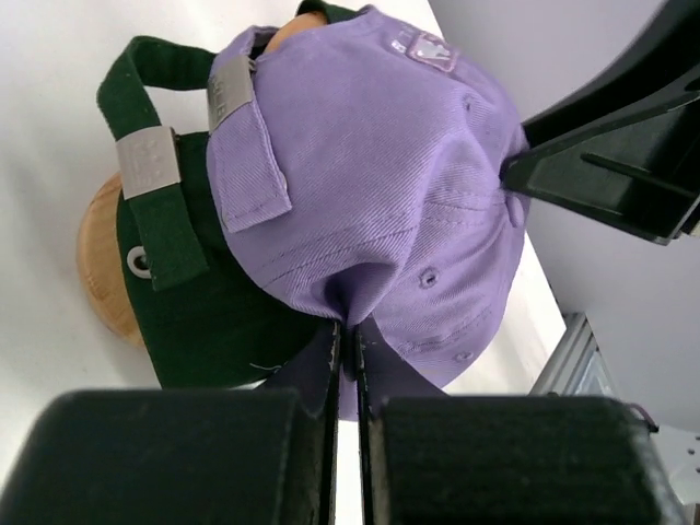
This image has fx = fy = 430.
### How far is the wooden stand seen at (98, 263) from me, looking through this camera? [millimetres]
Roughly 280 millimetres from the viewpoint.

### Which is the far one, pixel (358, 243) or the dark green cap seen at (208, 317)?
Probably the dark green cap seen at (208, 317).

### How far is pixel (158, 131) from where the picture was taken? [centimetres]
It's 16.4 centimetres away.

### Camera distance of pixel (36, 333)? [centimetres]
I'd estimate 26.1 centimetres.

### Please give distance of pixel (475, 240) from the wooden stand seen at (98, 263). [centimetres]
That's roughly 24.4 centimetres.

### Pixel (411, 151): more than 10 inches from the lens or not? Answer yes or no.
no

